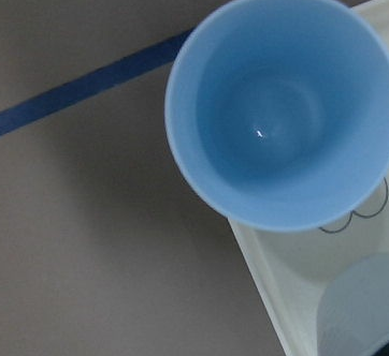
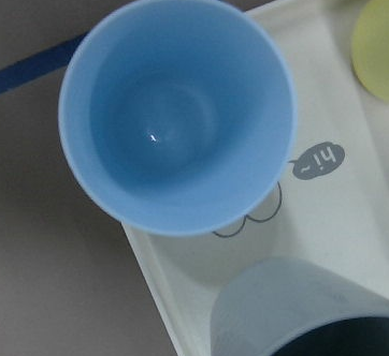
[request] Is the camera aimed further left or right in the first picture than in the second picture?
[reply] Left.
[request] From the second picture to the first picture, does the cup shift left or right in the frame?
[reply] Right.
